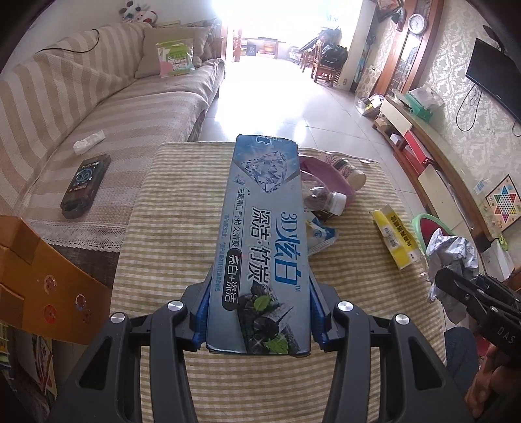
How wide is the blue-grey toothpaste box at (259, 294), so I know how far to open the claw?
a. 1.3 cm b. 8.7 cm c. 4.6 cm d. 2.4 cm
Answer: c
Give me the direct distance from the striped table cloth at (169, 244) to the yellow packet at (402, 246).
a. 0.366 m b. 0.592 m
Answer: a
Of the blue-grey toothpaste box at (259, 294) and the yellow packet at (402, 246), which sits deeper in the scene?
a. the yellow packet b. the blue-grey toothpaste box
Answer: a
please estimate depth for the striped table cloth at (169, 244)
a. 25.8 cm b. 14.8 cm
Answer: a
